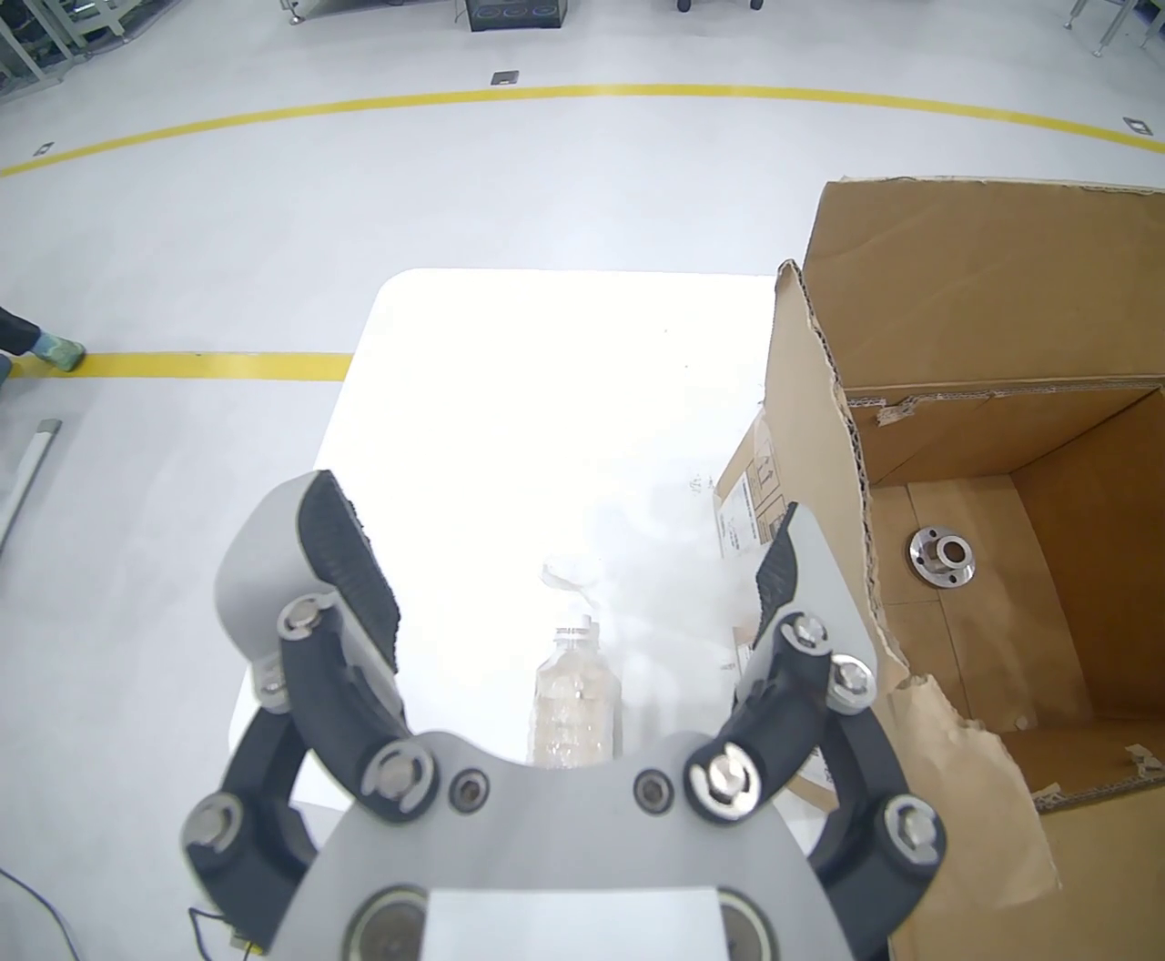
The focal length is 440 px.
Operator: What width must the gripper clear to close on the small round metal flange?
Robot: I'd estimate 5.5 centimeters.
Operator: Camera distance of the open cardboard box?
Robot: It's roughly 21.8 centimeters from the lens.
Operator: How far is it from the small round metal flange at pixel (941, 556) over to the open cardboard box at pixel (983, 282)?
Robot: 24.7 centimeters or so.
